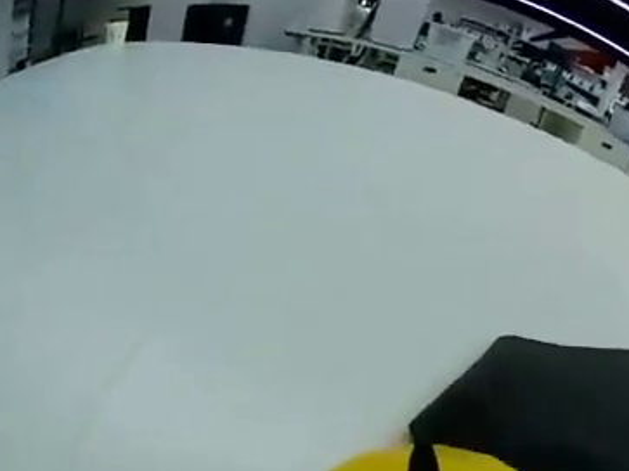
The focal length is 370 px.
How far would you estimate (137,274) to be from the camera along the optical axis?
0.16 metres

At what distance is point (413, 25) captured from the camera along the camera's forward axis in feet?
5.96

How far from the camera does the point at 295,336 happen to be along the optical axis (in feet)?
0.48

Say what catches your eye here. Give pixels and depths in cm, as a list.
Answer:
- white table (160, 234): 19.1 cm

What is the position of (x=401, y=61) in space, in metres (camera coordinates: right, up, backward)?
(0.421, 1.001, -1.872)

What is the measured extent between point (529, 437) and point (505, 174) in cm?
32.6

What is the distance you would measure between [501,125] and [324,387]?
66.2 cm

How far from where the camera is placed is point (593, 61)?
463.8cm

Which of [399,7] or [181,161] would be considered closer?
[181,161]

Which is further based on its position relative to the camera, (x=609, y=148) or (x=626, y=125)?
(x=626, y=125)

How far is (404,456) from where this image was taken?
90 mm

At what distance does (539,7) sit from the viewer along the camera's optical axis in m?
4.51

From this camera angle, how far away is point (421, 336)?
5.98 inches

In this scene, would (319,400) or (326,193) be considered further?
(326,193)

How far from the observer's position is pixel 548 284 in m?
0.20

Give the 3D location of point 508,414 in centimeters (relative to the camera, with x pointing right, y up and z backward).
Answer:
(7.4, -7.1, -11.6)

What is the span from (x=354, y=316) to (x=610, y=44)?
23.822 ft

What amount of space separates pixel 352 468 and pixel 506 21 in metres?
7.04
